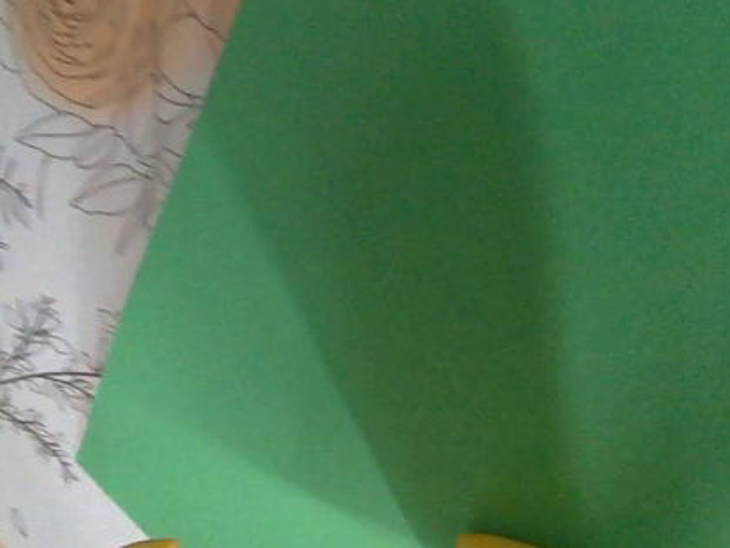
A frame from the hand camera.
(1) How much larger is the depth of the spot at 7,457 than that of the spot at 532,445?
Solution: 0.057 m
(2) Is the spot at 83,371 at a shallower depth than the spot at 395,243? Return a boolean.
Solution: False
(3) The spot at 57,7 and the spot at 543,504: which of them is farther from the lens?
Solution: The spot at 57,7
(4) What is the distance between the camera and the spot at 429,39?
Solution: 0.082 m
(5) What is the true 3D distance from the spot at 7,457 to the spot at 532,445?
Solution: 0.115 m
